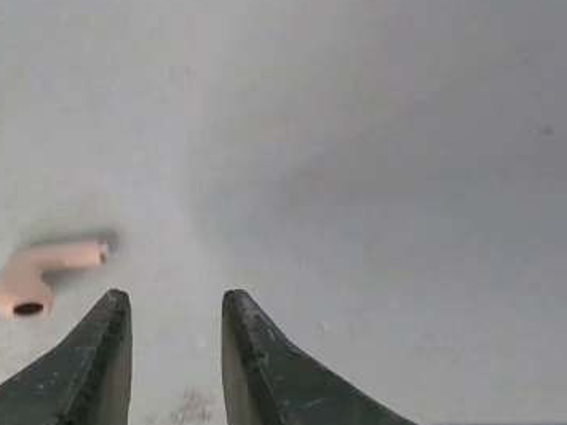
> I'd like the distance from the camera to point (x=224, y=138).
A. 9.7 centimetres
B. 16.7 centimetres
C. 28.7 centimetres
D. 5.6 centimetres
B.
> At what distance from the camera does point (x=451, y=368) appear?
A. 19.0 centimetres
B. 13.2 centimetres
A.
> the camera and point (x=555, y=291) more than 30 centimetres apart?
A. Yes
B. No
B.
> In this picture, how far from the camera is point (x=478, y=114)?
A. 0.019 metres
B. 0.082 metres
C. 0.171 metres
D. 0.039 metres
C.
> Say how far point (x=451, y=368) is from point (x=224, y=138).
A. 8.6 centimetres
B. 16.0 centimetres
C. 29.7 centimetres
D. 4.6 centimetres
A.
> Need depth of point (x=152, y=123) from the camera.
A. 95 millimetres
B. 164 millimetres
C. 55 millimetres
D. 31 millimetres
B.
